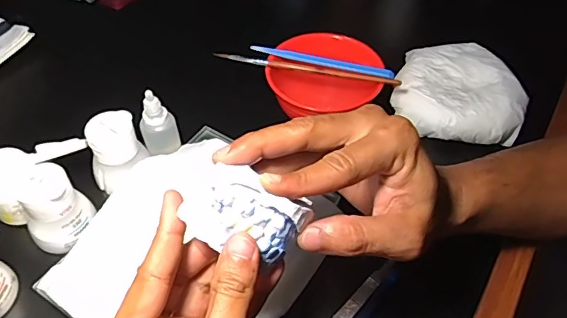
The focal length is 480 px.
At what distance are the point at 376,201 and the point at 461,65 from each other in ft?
0.841

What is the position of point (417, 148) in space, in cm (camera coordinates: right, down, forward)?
(7.6, -0.6, 27.2)

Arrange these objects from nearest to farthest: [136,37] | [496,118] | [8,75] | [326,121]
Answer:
[326,121] < [496,118] < [8,75] < [136,37]

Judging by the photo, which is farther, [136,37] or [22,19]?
[136,37]

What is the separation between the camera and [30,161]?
1.257 feet

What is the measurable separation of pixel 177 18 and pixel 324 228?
19.39 inches

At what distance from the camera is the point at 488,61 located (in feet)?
1.539

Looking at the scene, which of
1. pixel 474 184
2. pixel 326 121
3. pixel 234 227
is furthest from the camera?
pixel 474 184

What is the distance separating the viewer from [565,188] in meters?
0.344

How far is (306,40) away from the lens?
49.0cm

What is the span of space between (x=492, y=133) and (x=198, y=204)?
0.302 meters

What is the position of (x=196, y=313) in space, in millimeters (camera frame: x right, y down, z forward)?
(-51, 90, 278)

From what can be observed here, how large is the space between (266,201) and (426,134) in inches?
10.10

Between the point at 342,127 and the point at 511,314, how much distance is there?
0.203 metres

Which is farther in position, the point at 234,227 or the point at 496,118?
the point at 496,118

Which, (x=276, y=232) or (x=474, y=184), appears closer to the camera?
(x=276, y=232)

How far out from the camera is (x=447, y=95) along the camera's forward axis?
452mm

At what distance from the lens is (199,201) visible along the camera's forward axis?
253mm

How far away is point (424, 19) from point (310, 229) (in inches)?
27.24

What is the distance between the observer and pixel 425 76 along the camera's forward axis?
468 millimetres

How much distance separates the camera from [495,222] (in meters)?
0.335

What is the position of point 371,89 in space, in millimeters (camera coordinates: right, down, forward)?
(81, -64, 440)

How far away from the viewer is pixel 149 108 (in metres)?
0.405
